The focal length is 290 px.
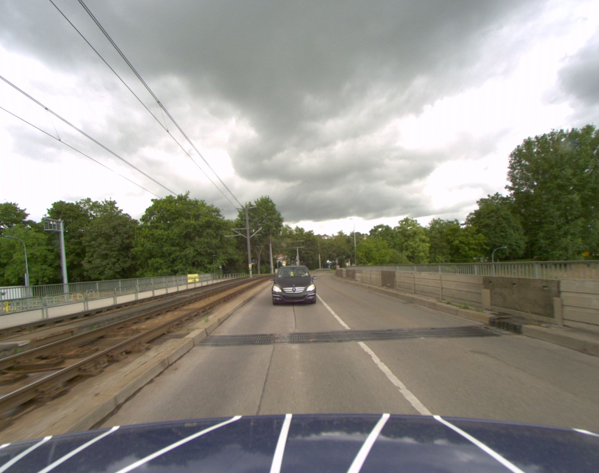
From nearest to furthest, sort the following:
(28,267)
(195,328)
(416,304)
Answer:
(195,328) → (416,304) → (28,267)

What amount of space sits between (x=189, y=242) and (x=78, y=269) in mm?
24933

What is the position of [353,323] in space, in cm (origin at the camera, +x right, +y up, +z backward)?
(154, -248, -801)

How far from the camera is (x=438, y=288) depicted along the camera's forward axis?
979cm

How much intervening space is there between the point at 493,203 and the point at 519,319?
8383 cm

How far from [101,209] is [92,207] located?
3065mm

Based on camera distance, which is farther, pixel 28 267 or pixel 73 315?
pixel 28 267

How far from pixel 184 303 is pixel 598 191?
94.6 m

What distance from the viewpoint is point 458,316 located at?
7.75 meters

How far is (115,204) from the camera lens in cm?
6436

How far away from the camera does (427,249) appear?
63.5 metres

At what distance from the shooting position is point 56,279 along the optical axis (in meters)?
55.7

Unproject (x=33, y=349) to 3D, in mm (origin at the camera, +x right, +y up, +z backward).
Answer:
(-5348, -2254, -5353)

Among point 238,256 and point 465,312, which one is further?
point 238,256

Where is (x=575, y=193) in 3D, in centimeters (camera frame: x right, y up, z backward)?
(6252, 936, -6930)

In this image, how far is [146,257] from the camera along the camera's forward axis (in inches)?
1732

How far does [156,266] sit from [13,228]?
3110 centimetres

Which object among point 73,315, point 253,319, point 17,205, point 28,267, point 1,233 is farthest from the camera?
point 17,205

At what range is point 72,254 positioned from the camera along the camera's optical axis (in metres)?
49.1

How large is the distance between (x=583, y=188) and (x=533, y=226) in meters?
12.2

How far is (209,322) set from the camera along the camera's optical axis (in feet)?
25.2

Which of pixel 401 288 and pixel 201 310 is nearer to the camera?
pixel 201 310

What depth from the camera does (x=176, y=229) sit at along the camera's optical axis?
147ft
